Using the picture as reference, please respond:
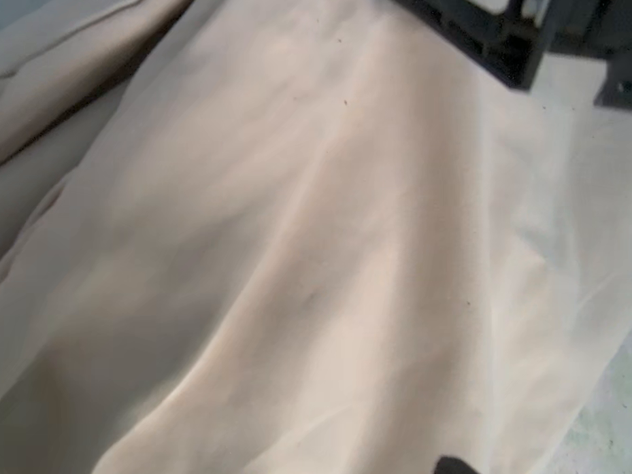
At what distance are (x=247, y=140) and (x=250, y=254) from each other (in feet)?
0.120

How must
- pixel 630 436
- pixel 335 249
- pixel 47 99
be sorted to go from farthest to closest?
pixel 630 436 > pixel 335 249 > pixel 47 99

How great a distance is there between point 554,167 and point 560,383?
112mm

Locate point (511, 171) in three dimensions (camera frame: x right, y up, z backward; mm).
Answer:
(90, 30, -249)

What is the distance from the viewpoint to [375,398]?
196 millimetres

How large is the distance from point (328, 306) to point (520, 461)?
16.2 centimetres

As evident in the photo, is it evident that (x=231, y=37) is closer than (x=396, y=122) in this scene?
Yes

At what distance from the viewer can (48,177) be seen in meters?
0.119

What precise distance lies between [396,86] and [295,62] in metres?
0.049

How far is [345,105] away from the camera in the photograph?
18.2 centimetres

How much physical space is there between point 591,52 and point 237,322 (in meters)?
0.130

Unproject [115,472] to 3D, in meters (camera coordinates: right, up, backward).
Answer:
(-0.060, -0.066, -0.131)

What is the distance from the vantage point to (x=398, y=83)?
196 mm

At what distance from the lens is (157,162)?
0.433 ft

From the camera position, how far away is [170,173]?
136 mm

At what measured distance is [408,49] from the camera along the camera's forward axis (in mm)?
197

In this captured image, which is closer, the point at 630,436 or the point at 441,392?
the point at 441,392

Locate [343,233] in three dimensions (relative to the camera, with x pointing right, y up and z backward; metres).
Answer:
(0.008, 0.001, -0.185)

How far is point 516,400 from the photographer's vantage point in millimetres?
271

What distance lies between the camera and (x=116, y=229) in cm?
12.6

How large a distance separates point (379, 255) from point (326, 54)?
0.077m

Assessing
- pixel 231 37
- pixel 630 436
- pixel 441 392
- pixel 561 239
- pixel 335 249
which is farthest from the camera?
pixel 630 436

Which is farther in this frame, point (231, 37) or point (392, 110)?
point (392, 110)
